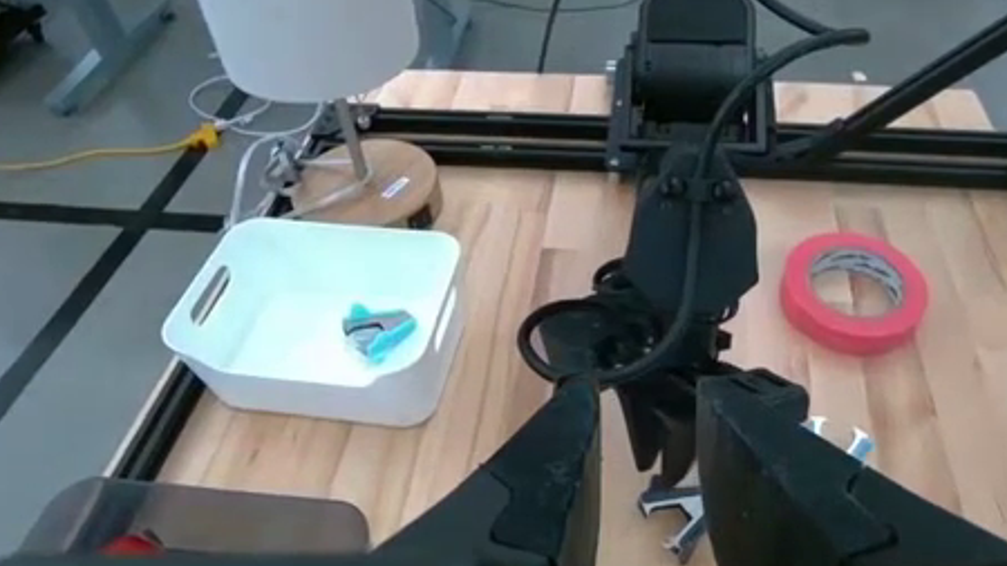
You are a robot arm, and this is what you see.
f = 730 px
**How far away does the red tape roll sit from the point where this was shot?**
25.2 in.

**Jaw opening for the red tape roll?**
4.5 in.

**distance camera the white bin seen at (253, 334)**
23.5 in.

